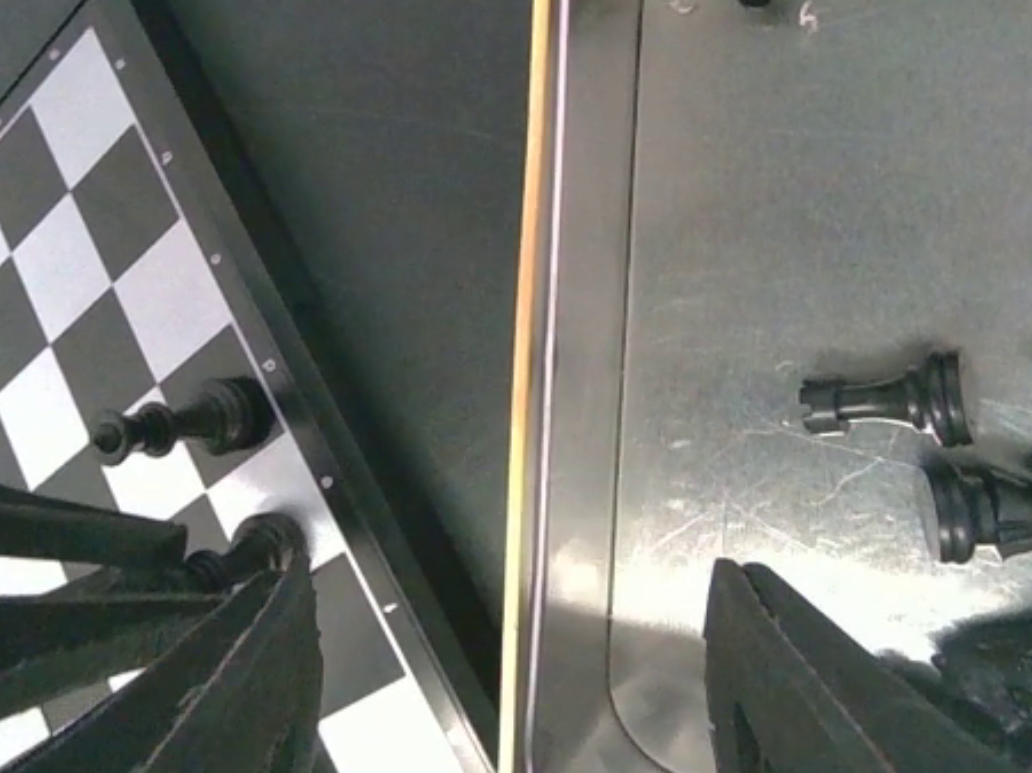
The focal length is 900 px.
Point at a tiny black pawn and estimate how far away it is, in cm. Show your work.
Location: (228, 416)
Edge pixels: (92, 446), (269, 405)
Size in pixels = sqrt((269 - 92)**2 + (446 - 405)**2) = 182 px
Real size ~ 4.2 cm
Depth = focal length * real size / size in pixels = 900 * 4.2 / 182 = 20.8 cm
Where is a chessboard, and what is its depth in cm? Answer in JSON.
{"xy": [115, 267], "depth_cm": 24.3}
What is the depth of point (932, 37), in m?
0.162
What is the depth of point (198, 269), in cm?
22.9
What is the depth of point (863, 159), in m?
0.168
